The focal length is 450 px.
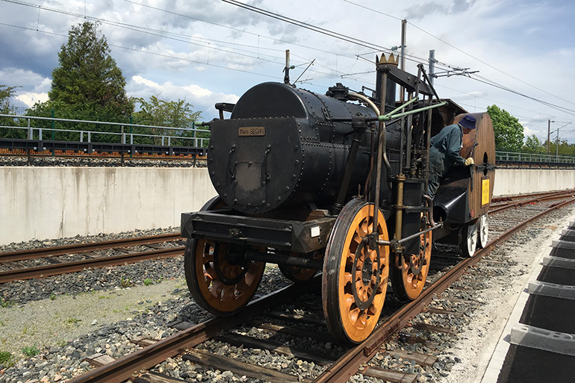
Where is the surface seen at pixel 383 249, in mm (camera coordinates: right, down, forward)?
(1022, 620, 4820)

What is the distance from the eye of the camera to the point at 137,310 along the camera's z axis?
18.9 feet

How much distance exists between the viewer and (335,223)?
414 centimetres

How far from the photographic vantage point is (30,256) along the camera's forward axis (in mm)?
8086

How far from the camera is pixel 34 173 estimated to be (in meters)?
9.56

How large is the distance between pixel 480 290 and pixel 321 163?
3.80m

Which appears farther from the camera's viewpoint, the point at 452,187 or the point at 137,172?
the point at 137,172

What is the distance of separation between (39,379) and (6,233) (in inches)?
256

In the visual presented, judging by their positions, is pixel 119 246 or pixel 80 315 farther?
pixel 119 246

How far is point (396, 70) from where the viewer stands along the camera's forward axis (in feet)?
16.4

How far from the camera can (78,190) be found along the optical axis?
10.3 m

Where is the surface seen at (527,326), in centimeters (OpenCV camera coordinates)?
(265, 149, 500)

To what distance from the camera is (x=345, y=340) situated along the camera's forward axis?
412 centimetres

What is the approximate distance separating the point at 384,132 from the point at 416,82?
1350mm

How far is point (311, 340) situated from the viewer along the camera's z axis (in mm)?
4723

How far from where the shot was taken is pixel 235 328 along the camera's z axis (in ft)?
16.5

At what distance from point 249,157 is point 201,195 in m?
8.88

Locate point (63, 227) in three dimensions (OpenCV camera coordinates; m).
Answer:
(-4.95, 0.79, 9.98)

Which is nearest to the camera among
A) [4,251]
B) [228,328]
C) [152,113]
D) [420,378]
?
[420,378]

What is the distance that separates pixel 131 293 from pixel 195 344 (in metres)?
2.45

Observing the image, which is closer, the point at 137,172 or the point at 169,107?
the point at 137,172

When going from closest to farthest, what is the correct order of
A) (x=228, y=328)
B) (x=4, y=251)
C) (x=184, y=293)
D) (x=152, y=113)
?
(x=228, y=328)
(x=184, y=293)
(x=4, y=251)
(x=152, y=113)

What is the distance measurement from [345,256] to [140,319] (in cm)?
267
